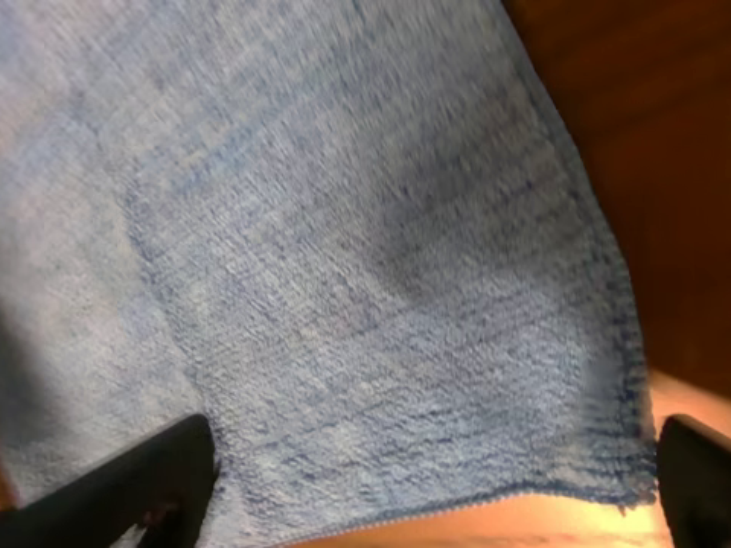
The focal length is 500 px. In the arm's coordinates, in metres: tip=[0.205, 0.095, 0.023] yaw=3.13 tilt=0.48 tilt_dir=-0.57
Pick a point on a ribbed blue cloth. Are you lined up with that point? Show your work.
Ribbed blue cloth: pixel (279, 238)
Spot straight below the gripper: (488, 382)
Error right in the picture ≈ -0.065 m
Error up in the picture ≈ 0.035 m
Picture right, in the arm's axes = (cos(yaw), sin(yaw)) = (cos(3.13), sin(3.13)) = (-1.000, 0.012)
Picture up, in the arm's axes = (-sin(yaw), cos(yaw)) = (-0.012, -1.000)
Move = error right × picture right + error up × picture up = -0.065 × (-1.000, 0.012) + 0.035 × (-0.012, -1.000) = (0.065, -0.036) m
New position = tip + move = (0.205, 0.095) + (0.065, -0.036) = (0.270, 0.059) m
Length of the move = √(0.065² + (-0.036)²) = 0.074 m
Lined up (within 0.02 m)? 0.074 ≥ 0.02, so no
